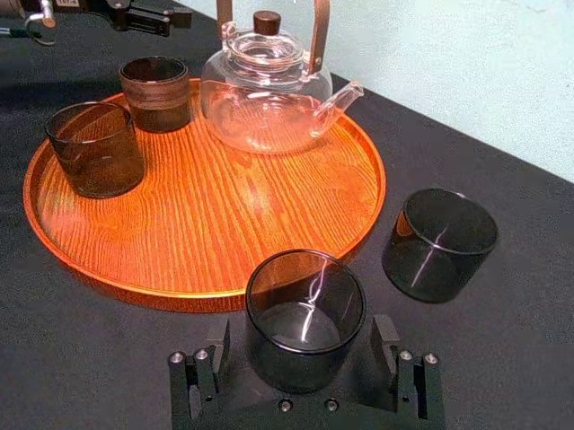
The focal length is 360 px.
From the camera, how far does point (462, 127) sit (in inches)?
18.27

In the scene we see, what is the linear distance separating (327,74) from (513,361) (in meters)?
0.297

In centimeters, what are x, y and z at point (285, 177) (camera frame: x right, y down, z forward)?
(-0.2, -3.8, 35.4)

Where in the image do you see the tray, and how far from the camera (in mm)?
(207, 215), 307 mm

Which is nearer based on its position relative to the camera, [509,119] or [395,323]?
[395,323]

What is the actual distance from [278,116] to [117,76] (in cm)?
29.4

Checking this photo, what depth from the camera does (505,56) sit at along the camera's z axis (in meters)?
0.394

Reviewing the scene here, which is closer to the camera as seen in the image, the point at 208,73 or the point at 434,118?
the point at 208,73

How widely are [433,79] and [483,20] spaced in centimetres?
8.5

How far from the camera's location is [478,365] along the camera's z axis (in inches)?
9.02

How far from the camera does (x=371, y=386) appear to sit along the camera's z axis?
21.5 cm

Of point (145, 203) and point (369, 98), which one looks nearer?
point (145, 203)

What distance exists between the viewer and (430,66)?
458 mm

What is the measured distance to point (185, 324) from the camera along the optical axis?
0.771 feet

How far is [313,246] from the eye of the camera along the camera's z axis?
290 mm

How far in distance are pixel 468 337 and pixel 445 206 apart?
0.097 metres

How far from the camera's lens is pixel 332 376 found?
0.675ft

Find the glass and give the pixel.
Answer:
[304, 309]

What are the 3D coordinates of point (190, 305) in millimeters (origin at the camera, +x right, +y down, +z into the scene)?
(-64, 61, 235)
